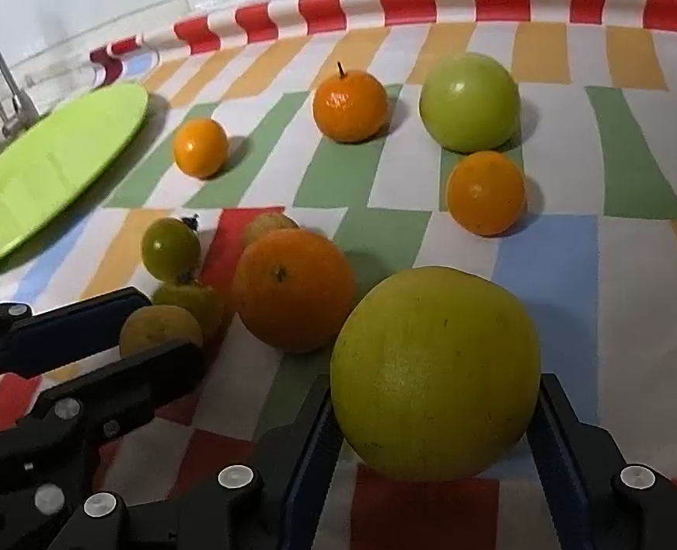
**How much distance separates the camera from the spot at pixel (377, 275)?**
18.4 cm.

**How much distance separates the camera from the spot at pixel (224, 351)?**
17.9 cm.

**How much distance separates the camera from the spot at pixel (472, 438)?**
8.6 cm.

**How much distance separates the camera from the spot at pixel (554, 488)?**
8.2 cm.

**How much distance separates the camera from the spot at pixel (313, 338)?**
15.5 cm.

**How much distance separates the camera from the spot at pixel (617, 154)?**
19.5 cm.

